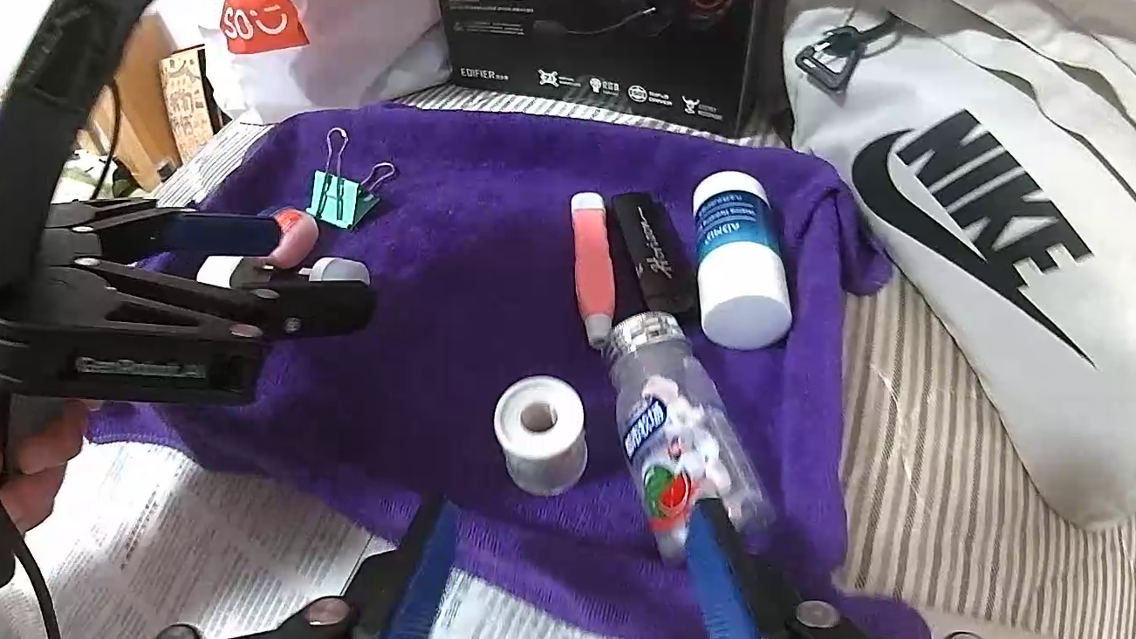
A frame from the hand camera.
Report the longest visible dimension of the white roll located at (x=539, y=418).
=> About 40 millimeters.
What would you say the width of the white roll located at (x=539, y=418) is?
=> About 26 millimeters.
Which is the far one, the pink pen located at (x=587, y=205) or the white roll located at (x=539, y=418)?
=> The pink pen.
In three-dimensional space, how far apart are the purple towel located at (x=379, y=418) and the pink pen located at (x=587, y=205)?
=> About 136 millimeters.
